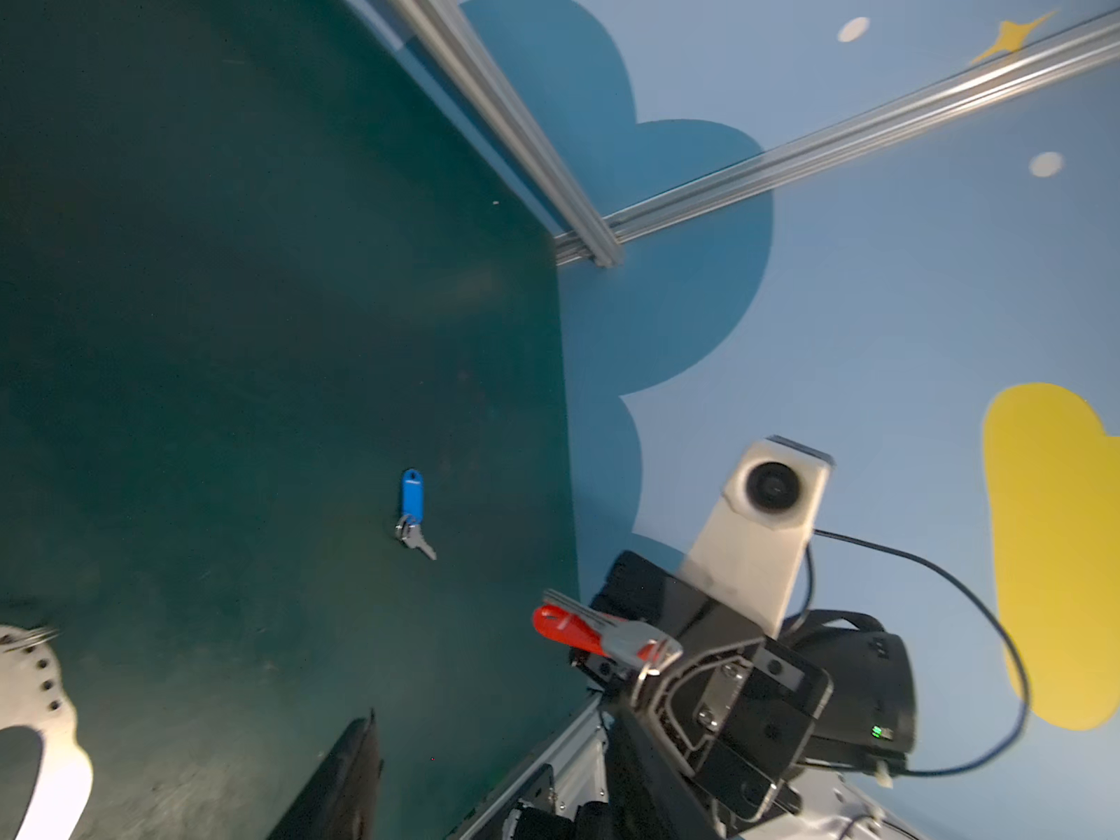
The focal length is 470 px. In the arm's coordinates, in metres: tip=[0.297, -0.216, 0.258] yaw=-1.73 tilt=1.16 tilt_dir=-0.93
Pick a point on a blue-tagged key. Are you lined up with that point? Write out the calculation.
Blue-tagged key: at (411, 482)
Spot straight below the gripper: (43, 661)
Offset right in the image ≈ 0.232 m
Offset up in the image ≈ 0.119 m
Image right, in the arm's axes = (cos(yaw), sin(yaw)) = (cos(-1.73), sin(-1.73)) = (-0.159, -0.987)
Image up, in the arm's axes = (-sin(yaw), cos(yaw)) = (0.987, -0.159)
Move = offset right × image right + offset up × image up = 0.232 × (-0.159, -0.987) + 0.119 × (0.987, -0.159) = (0.081, -0.248) m
Goal = tip + move = (0.297, -0.216) + (0.081, -0.248) = (0.378, -0.464) m
Length of the move = √(0.081² + (-0.248)²) = 0.261 m
Lined up (within 0.02 m)? 0.261 ≥ 0.02, so no
